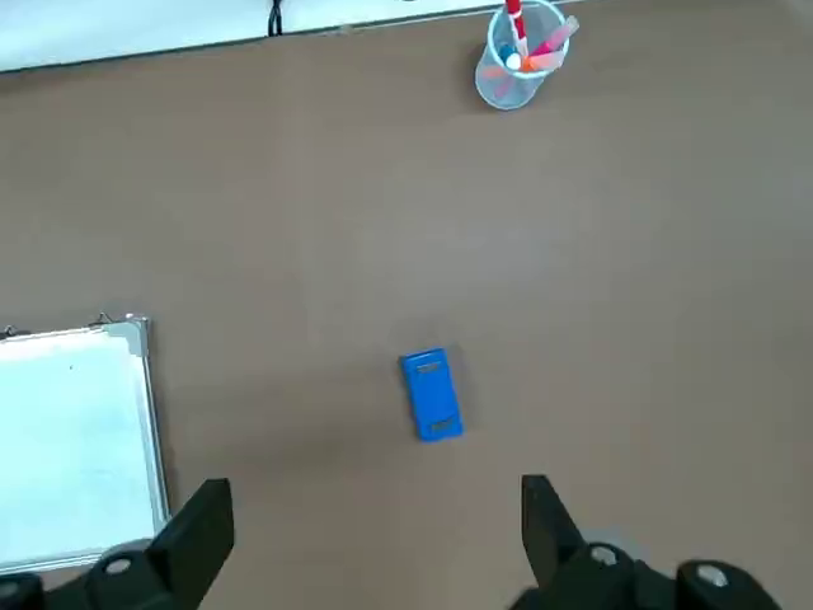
How far must the jaws travel forward to reach the level of the eraser at 431,395, in mm? Digits only.
434
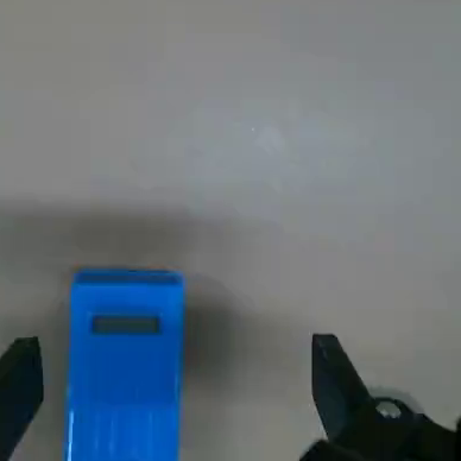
How far must the jaws travel forward to reach the level of the blue eraser at 126,360, in mm? Digits only.
50
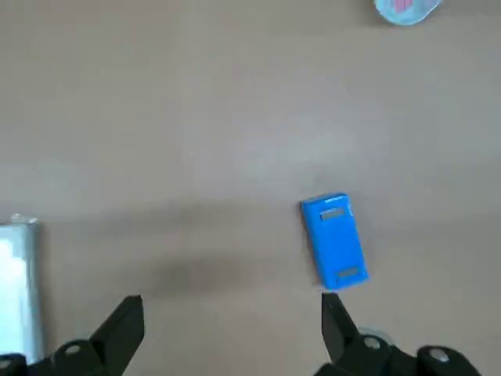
How far must the jaws travel forward to reach the level of the eraser at 334,240, in mm? Digits only.
205
